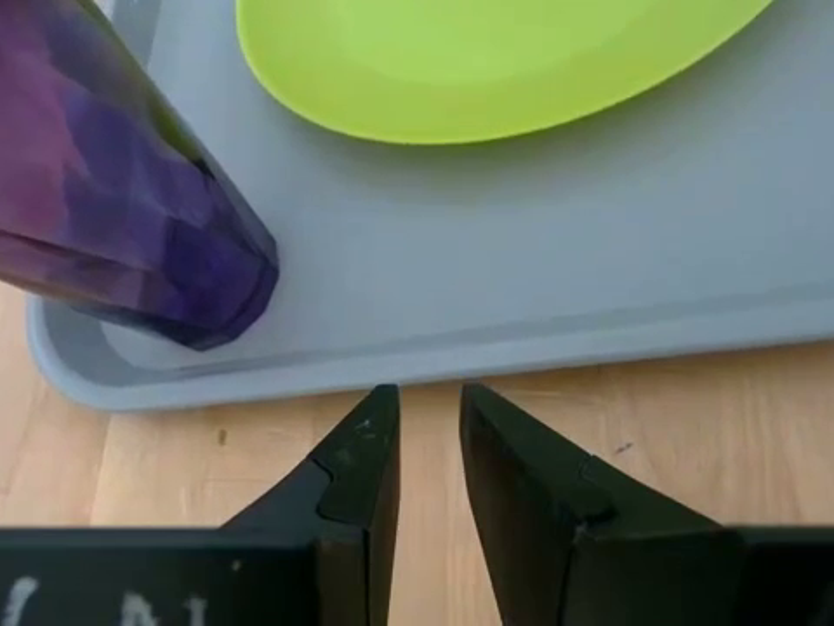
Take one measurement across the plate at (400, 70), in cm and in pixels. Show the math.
Physical span ≈ 17.1 cm
Edges: (252, 72), (678, 72)
Span in pixels = 678 − 252 = 426 px
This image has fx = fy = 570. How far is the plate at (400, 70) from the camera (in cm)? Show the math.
Distance from the camera = focal length × physical span / span in pixels = 570 × 17.1 / 426 = 22.9 cm
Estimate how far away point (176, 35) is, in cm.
31.7
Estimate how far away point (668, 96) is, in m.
0.201
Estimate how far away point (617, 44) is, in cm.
20.8
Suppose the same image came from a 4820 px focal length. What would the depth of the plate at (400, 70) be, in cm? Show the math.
Distance from the camera = focal length × physical span / span in pixels = 4820 × 17.1 / 426 = 193.5 cm
